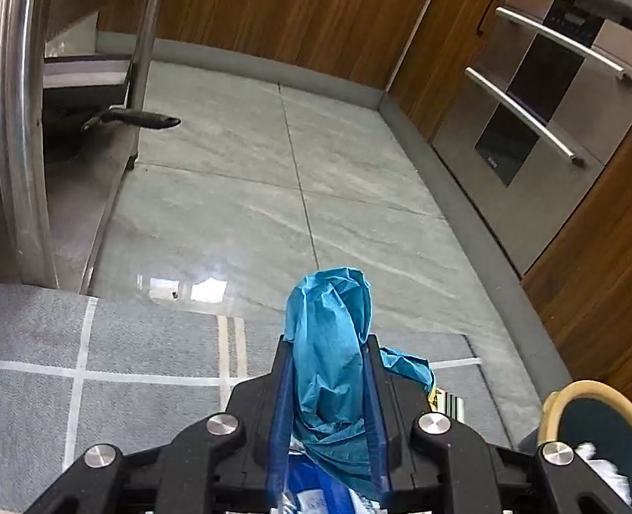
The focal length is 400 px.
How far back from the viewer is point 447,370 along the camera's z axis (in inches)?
14.98

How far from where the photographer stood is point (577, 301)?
25.79 inches

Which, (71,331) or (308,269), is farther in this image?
(308,269)

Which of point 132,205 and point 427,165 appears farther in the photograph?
point 427,165

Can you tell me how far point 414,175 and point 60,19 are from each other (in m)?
1.19

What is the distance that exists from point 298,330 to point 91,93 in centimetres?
66.6

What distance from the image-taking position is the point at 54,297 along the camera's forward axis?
0.28 meters

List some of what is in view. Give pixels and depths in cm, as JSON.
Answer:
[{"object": "steel rack", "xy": [16, 89], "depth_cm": 18.1}, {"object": "grey checked mat", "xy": [75, 349], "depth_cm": 26.5}, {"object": "crumpled teal wad", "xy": [331, 349], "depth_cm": 10.8}]

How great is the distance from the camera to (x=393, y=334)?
39.4 cm

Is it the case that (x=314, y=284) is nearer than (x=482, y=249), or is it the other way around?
(x=314, y=284)

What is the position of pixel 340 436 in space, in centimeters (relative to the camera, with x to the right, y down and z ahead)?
(0.7, 5.1, 10.6)

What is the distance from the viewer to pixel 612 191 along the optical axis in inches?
23.41

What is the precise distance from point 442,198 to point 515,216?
0.32 metres

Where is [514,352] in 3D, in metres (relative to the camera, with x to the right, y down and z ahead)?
(0.438, 0.213, 0.794)

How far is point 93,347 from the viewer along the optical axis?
273mm

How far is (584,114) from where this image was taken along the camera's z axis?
65.9 cm

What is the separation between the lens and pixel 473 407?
0.35 meters

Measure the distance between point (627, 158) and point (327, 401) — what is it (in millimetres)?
764
